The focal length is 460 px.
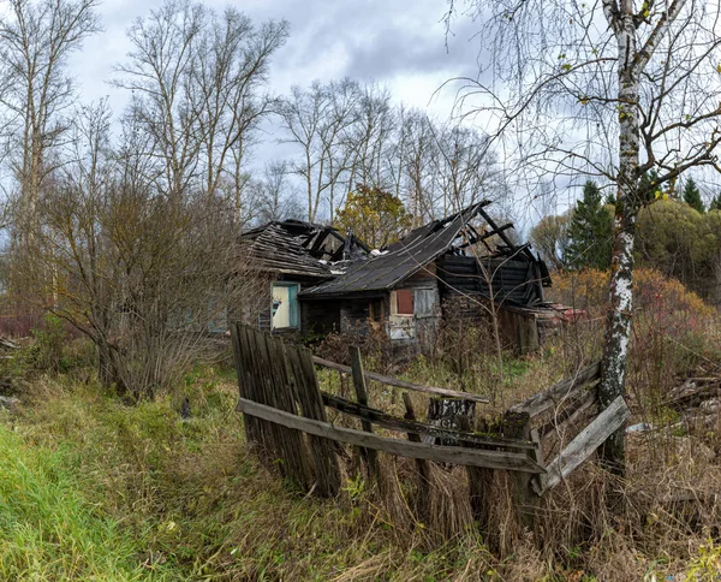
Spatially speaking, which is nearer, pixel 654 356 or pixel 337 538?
pixel 337 538

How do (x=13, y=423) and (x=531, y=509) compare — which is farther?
(x=13, y=423)

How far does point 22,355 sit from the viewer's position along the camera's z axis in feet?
30.4

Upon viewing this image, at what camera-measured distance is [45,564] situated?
2848mm

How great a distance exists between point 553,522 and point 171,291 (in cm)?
694

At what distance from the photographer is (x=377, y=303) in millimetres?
12680

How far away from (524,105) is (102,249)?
7.26 m

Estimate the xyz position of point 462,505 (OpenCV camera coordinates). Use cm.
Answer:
(70, 148, 318)

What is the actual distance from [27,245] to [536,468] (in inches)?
367

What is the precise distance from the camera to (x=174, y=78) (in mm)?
20797

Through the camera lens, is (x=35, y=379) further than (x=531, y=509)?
Yes

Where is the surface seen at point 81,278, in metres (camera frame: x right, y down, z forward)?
(-4.85, -0.22, 7.98)

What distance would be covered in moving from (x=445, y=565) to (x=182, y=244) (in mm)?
6925

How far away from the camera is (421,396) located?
5.94 meters

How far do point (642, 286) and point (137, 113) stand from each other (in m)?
20.5

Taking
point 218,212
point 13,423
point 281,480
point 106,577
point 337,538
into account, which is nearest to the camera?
point 106,577

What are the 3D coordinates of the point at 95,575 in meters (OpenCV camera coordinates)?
(-1.60, 1.71, 2.77)

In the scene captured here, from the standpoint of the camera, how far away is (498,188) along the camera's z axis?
392 centimetres

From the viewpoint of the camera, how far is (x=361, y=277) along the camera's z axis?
543 inches

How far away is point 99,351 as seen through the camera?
8195 mm

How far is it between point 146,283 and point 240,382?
14.6 feet

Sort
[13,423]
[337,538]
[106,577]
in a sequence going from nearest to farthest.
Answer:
1. [106,577]
2. [337,538]
3. [13,423]

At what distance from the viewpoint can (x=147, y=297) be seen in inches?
311
